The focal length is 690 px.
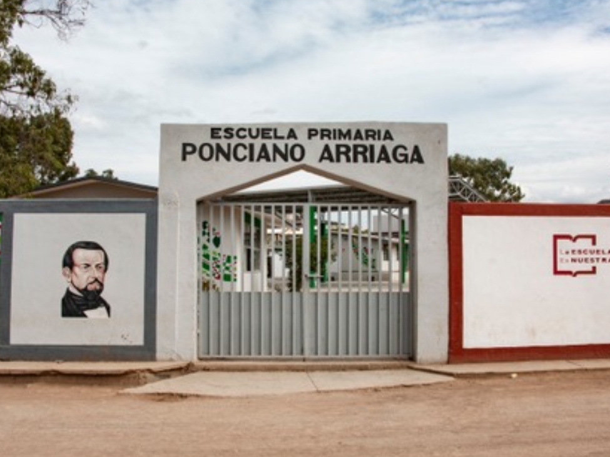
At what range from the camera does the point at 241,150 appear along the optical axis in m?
9.61

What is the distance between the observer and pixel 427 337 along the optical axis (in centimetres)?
958

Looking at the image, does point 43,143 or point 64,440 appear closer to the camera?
point 64,440

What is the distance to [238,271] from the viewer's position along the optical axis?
33.7ft

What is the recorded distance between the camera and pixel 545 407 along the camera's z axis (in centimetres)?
754

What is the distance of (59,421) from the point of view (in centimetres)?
701

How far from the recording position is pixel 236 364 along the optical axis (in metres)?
9.44

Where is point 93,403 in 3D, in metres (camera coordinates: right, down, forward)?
(-2.44, 2.02, 7.92)

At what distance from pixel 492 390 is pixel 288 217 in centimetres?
377

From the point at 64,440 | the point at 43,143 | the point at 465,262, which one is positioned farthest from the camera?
the point at 43,143

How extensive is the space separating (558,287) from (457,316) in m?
1.59

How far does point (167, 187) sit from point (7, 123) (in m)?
8.82

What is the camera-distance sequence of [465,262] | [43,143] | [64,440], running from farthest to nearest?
[43,143], [465,262], [64,440]

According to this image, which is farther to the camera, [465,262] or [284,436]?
[465,262]

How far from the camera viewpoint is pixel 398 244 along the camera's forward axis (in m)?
10.0

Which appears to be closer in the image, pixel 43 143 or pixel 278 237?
pixel 278 237

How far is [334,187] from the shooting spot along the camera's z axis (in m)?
14.8

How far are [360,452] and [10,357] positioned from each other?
18.8 feet

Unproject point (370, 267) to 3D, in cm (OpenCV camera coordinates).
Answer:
(93, 55, 980)

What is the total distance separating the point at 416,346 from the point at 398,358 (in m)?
0.36

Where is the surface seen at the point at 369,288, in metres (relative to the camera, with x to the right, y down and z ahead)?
(0.92, 0.86, 9.85)

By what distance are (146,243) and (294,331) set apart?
7.93ft

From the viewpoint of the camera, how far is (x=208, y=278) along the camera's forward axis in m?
9.94
